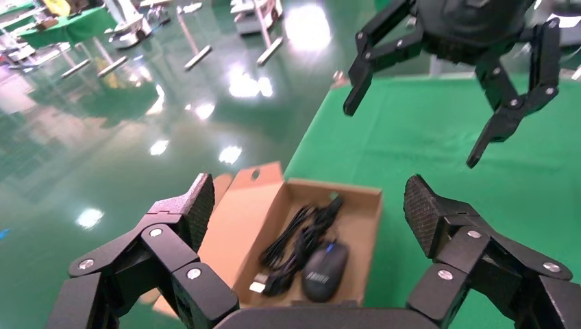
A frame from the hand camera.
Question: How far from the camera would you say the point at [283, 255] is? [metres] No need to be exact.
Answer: 0.50 metres

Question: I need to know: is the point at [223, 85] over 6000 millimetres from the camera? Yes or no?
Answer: no

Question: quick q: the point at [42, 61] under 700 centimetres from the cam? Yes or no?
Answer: yes

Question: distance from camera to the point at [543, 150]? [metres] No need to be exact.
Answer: 0.53 metres

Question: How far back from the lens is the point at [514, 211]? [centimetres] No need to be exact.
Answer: 46 centimetres

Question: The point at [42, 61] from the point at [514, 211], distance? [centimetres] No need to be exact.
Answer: 570 centimetres

